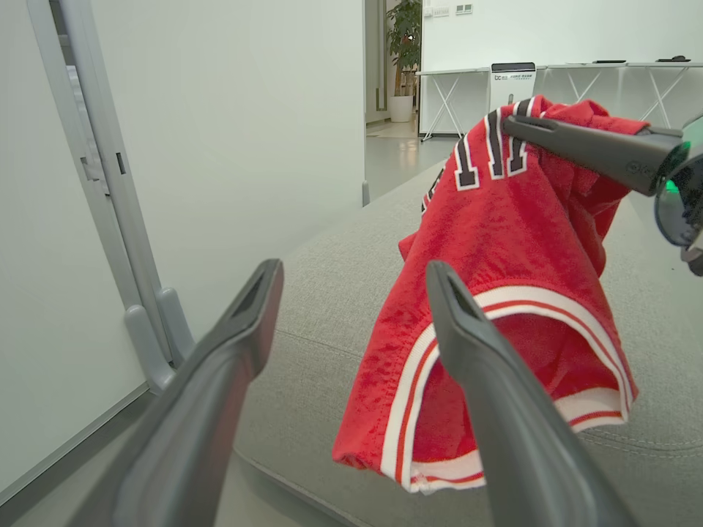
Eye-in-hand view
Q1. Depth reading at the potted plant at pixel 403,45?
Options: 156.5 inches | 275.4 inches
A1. 156.5 inches

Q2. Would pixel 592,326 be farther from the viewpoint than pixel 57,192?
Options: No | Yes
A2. No

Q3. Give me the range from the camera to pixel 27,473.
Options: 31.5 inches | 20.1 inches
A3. 20.1 inches

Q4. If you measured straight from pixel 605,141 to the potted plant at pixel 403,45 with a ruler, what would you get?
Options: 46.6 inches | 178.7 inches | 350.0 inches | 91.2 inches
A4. 178.7 inches

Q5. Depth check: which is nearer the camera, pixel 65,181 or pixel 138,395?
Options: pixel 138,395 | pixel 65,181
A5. pixel 65,181

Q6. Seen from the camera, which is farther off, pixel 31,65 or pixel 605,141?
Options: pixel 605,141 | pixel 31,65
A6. pixel 31,65

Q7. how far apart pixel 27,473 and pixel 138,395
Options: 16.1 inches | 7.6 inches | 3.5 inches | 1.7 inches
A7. 7.6 inches

